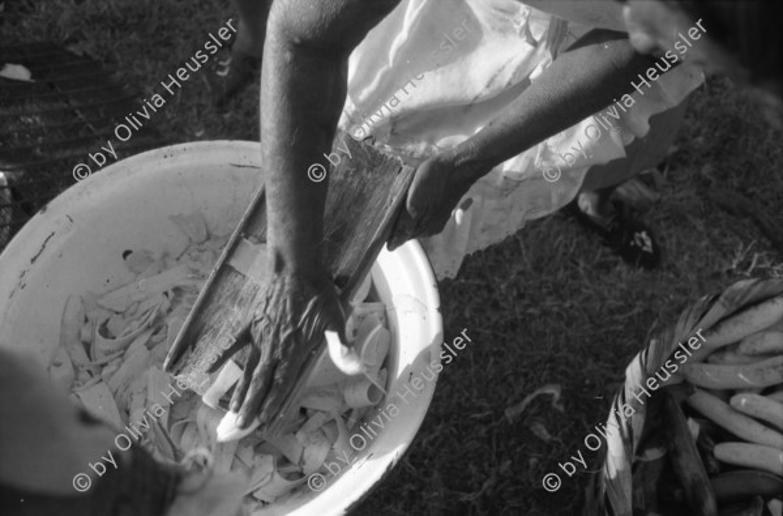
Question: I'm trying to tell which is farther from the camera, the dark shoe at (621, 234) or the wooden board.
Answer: The dark shoe

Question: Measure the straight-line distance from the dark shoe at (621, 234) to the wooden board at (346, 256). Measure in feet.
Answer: 2.2 feet

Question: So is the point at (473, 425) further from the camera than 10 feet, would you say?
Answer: No

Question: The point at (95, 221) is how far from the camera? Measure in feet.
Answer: 5.1 feet

